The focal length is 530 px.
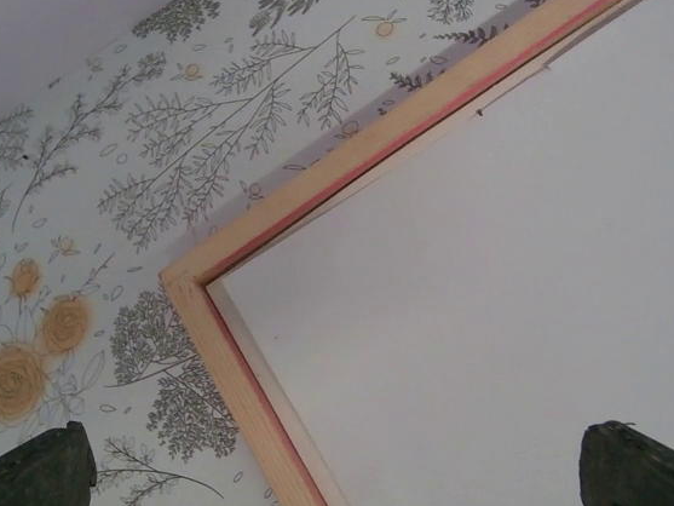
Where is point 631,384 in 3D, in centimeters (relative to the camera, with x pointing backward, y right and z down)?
(-20.7, 11.6, 5.2)

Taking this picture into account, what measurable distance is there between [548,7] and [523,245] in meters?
0.107

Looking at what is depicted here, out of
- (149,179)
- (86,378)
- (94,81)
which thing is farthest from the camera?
(94,81)

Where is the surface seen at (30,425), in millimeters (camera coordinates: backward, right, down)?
(-256, -155, 87)

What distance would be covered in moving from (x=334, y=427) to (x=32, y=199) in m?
0.212

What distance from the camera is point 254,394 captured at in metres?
0.220

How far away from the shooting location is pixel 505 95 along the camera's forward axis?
0.244 metres

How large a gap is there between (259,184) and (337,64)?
0.073 metres

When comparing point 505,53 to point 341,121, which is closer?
point 505,53

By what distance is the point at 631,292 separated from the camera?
0.215 metres

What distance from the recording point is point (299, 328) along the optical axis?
235 mm

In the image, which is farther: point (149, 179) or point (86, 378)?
point (149, 179)

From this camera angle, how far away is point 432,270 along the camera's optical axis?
0.767 feet

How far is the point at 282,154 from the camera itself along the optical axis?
0.264m

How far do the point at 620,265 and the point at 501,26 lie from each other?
127mm

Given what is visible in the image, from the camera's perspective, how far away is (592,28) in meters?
0.245

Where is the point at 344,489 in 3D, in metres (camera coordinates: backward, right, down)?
(-0.218, 0.003, 0.100)

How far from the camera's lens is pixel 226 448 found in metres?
0.234

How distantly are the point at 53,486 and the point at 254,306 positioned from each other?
156 millimetres

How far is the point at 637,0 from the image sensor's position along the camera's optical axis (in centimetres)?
24.4

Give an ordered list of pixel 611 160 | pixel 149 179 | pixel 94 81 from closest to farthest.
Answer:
pixel 611 160, pixel 149 179, pixel 94 81

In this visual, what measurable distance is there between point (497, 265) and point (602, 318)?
4.6cm
